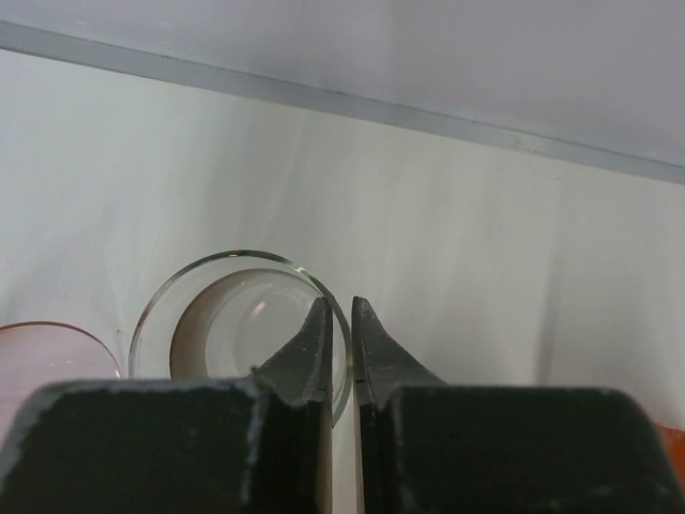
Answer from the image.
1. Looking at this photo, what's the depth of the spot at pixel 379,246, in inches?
Along the camera's viewing axis, the spot at pixel 379,246 is 10.9 in out.
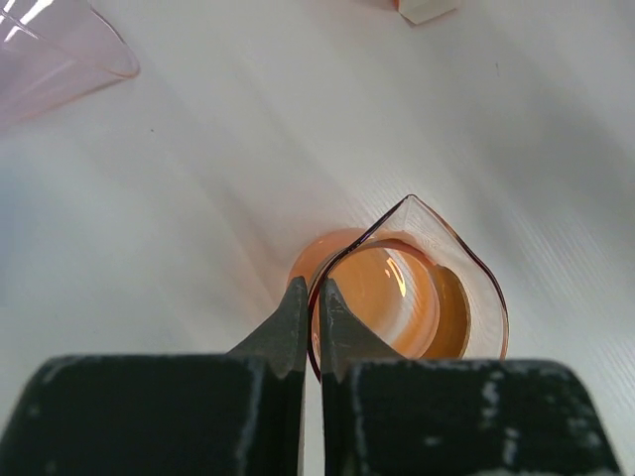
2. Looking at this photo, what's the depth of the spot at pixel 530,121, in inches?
Along the camera's viewing axis, the spot at pixel 530,121 is 11.7 in out.
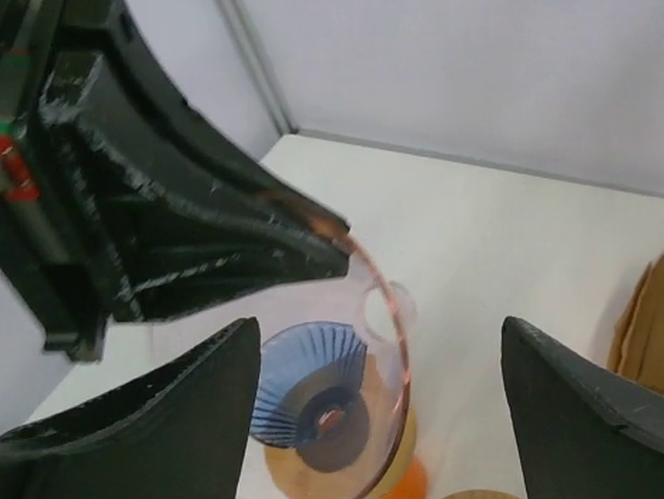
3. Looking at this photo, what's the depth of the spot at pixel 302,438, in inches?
Along the camera's viewing axis, the spot at pixel 302,438 is 15.9 in out.
